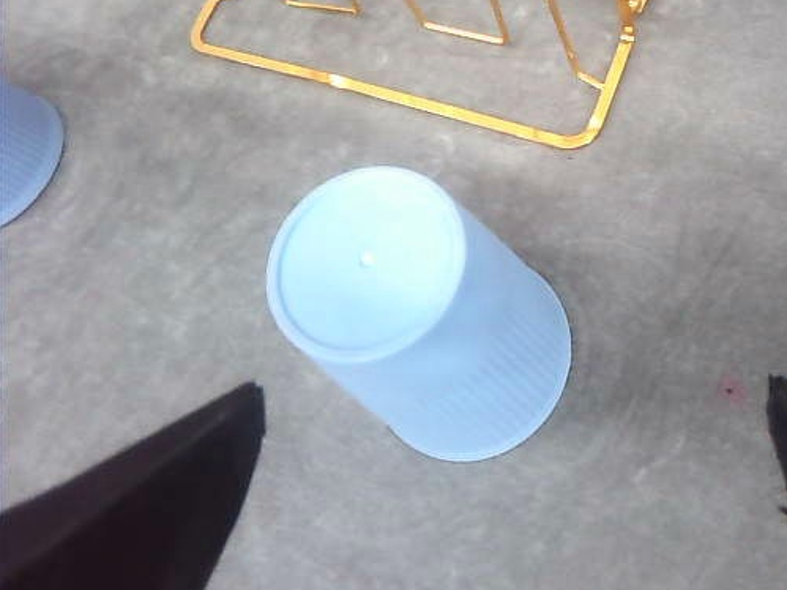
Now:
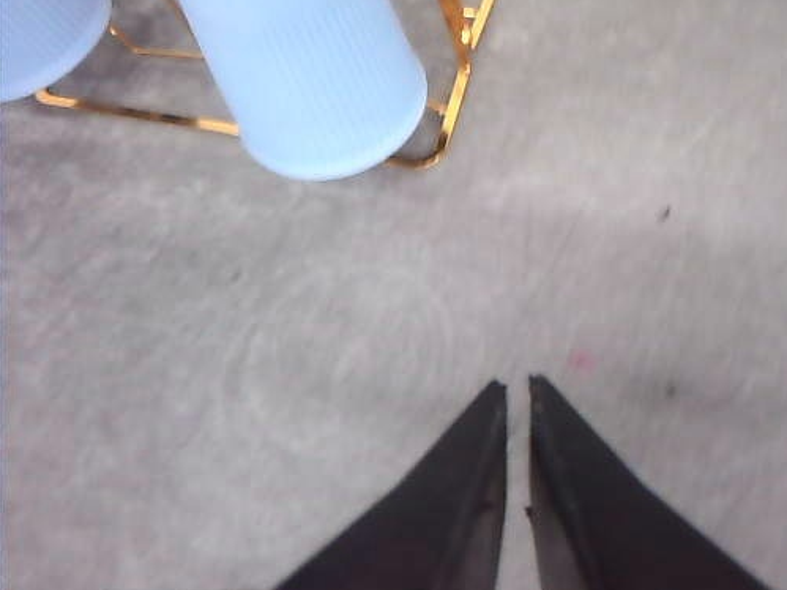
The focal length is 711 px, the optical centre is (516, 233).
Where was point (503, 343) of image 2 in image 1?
[645, 356]
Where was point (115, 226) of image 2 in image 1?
[260, 184]
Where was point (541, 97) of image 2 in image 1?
[711, 74]
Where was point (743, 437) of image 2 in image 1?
out of view
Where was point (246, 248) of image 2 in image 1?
hidden
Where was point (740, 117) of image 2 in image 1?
out of view
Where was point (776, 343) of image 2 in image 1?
out of view
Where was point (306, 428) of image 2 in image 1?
hidden
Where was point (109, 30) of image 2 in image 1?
out of view
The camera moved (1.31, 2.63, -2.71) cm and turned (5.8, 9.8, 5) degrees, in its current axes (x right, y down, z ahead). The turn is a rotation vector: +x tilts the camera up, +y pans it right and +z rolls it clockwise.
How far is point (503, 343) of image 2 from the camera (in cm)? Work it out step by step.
Match in image 1: (645, 356)
Lens distortion: small
Without the rotation = (645, 356) rotated by (-5.8, -9.8, -5) degrees = (537, 422)
Parallax in y = 422 - 343 = 79 px
Pixels from centre = 422 - 233 = 189 px
Depth = (focal length * move down - pixels from centre * move ahead) / parallax = (711 * 2.63 - 189 * (-2.71)) / 79 = (1869.93 - (-512.19)) / 79 = 2382.12 / 79 = 30.2 cm
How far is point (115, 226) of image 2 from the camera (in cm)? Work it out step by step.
Match in image 1: (260, 184)
Lens distortion: small
Without the rotation = (260, 184) rotated by (-5.8, -9.8, -5) degrees = (112, 285)
Parallax in y = 285 - 226 = 59 px
Pixels from centre = 285 - 233 = 52 px
Depth = (focal length * move down - pixels from centre * move ahead) / parallax = (711 * 2.63 - 52 * (-2.71)) / 59 = (1869.93 - (-140.92)) / 59 = 2010.85 / 59 = 34.1 cm
